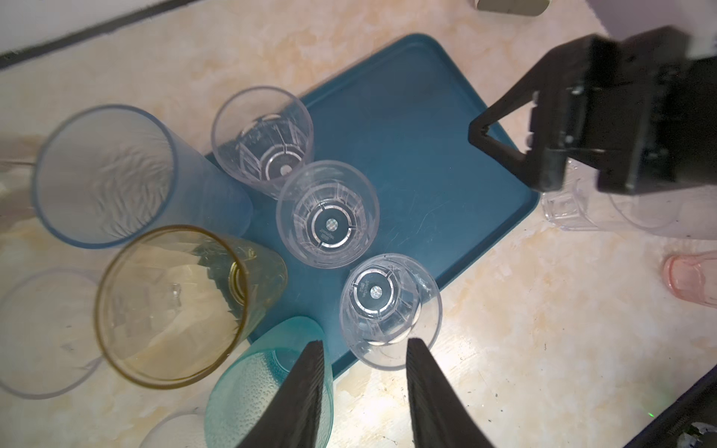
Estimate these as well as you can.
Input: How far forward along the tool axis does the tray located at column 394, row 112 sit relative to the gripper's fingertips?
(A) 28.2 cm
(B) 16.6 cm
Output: (A)
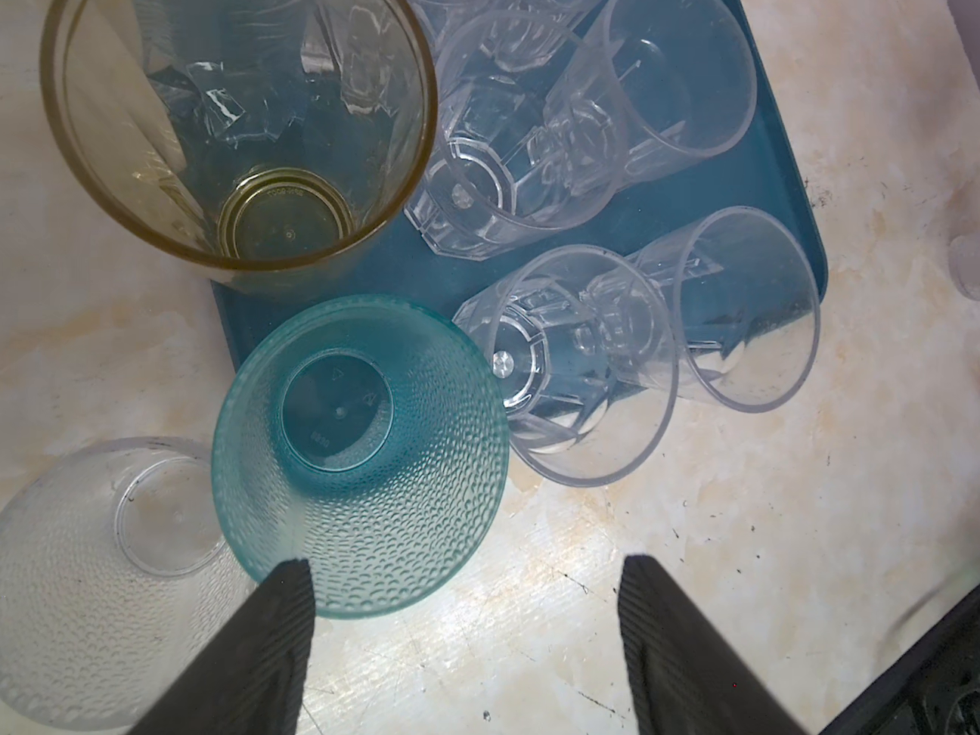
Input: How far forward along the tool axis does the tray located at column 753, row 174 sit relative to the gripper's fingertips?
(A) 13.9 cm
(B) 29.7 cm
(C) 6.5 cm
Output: (B)
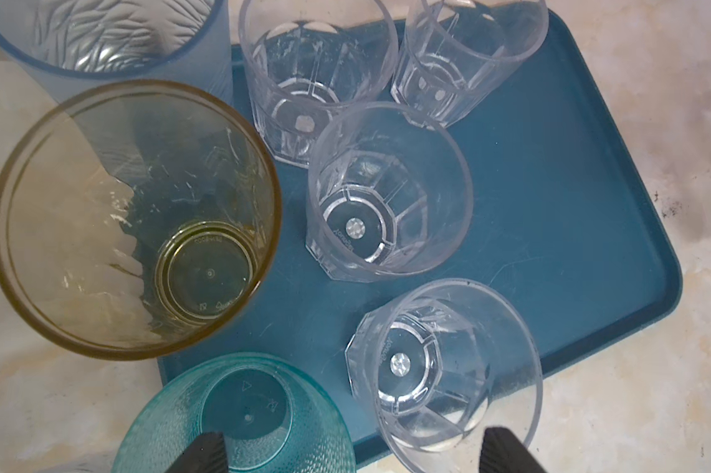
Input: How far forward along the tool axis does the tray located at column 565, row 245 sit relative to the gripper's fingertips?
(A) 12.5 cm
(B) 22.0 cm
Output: (B)
